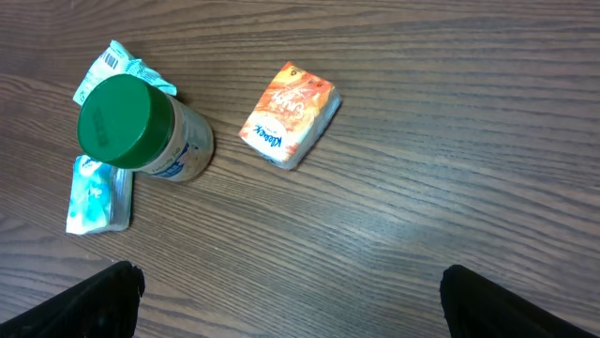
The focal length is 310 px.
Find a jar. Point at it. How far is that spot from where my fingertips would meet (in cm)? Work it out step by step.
Where the fingertips would meet: pixel (296, 279), depth ~ 9.5 cm
Jar: pixel (142, 134), depth ~ 20.4 cm
Ahead = object depth - fingertip depth = 20.4 - 9.5 = 10.9 cm
Right of the fingertips ~ -10.4 cm
Down from the fingertips ~ -5.7 cm
Straight-line distance = sqrt(ahead**2 + right**2 + down**2) = sqrt(10.9**2 + (-10.4)**2 + (-5.7)**2) = 16.1 cm
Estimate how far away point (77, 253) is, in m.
0.302
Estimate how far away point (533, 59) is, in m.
0.221
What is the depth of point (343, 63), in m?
0.265
